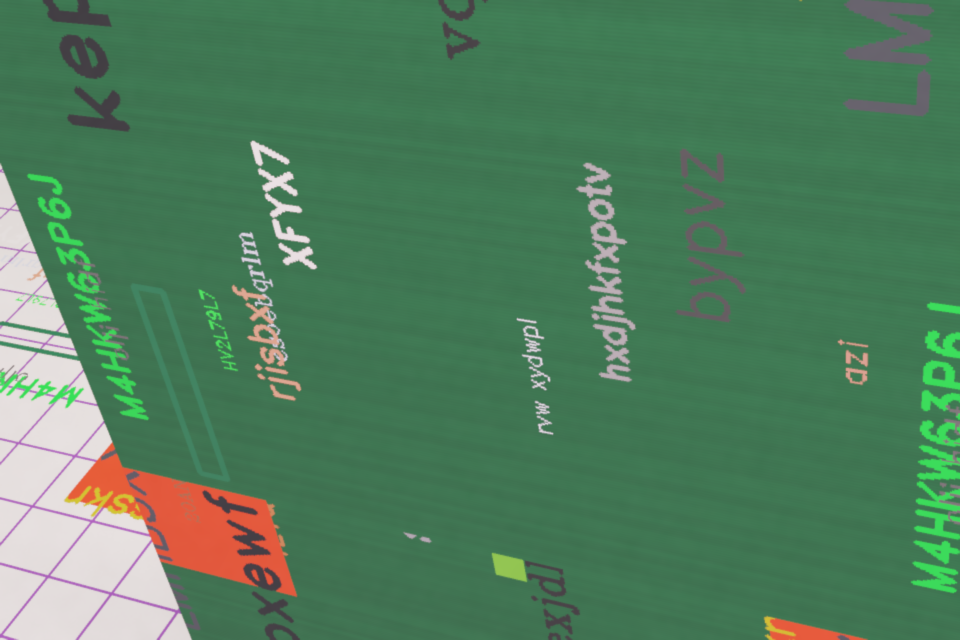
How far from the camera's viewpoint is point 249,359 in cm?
31.2

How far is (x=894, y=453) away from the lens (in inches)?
10.09

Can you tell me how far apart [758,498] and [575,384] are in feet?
0.130

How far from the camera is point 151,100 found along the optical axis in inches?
10.83

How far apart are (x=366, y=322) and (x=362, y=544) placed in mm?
69

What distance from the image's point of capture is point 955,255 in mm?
226

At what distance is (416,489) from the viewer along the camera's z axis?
12.47 inches

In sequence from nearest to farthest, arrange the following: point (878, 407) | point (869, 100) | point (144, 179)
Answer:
point (869, 100) < point (878, 407) < point (144, 179)

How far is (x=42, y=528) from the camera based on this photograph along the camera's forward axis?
1.604ft

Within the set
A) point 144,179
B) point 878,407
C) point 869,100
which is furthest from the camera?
point 144,179

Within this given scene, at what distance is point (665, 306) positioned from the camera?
256 mm

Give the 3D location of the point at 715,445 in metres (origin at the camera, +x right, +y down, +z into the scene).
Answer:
(0.043, 0.023, 0.272)

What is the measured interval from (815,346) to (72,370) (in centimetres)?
36.6

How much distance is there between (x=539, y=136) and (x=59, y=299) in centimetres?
13.1

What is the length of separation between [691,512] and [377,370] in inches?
2.63

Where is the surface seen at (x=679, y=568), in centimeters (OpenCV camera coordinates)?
(3.9, 4.9, 29.8)

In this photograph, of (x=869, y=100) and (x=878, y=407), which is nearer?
(x=869, y=100)

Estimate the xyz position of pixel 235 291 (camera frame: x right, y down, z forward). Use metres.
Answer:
(-0.049, -0.006, 0.300)

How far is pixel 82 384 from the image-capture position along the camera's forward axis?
544 millimetres

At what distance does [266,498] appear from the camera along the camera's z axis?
13.44 inches

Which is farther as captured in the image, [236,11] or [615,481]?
[615,481]

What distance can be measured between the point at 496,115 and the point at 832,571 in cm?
10.8
